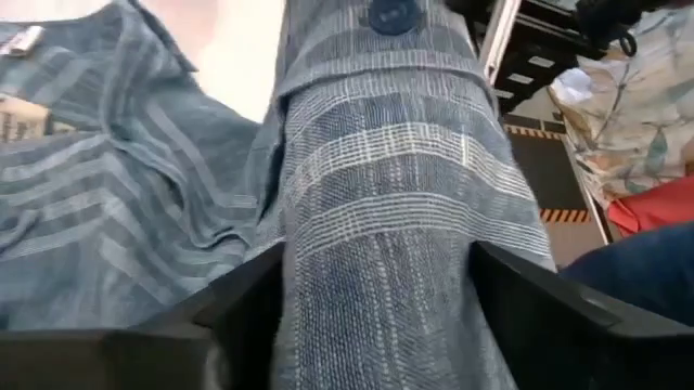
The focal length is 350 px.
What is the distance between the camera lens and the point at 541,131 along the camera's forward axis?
2.073 meters

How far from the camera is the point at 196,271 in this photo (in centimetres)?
21.9

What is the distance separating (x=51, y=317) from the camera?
19.1 cm

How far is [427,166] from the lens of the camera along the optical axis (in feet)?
0.343

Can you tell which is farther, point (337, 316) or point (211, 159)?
point (211, 159)

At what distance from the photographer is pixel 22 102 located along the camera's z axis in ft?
0.738

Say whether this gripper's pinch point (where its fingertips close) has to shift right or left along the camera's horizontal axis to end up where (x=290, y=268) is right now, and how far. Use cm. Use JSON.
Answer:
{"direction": "left", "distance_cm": 2.6}

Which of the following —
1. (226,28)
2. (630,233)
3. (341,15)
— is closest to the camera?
(341,15)

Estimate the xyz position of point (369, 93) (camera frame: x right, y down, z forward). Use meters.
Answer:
(0.006, -0.034, 0.115)

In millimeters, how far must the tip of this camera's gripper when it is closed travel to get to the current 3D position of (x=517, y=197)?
51

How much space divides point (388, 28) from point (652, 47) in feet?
8.252

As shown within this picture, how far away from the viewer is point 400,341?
85 millimetres

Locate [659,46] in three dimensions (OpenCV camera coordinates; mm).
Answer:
(1655, -817, 1857)

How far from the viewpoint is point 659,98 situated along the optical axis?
74.28 inches

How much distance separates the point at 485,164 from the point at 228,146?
0.211 meters

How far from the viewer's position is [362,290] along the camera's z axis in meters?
0.089

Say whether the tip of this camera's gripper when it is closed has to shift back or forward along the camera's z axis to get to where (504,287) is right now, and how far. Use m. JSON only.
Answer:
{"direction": "back", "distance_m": 0.023}

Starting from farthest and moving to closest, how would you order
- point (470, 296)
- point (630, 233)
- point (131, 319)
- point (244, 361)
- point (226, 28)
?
point (630, 233) → point (226, 28) → point (131, 319) → point (470, 296) → point (244, 361)

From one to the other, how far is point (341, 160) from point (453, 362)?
0.204 feet

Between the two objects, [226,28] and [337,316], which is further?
[226,28]

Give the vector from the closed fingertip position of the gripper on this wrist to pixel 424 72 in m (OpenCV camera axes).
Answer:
(0.016, -0.063, 0.011)

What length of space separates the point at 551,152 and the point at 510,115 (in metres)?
0.332

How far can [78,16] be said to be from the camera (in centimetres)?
26.5

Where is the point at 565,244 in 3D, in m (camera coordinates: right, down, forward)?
(1.103, 0.233, 1.784)

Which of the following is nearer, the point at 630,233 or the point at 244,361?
the point at 244,361

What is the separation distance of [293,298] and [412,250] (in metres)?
0.034

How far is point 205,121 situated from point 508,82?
1.751ft
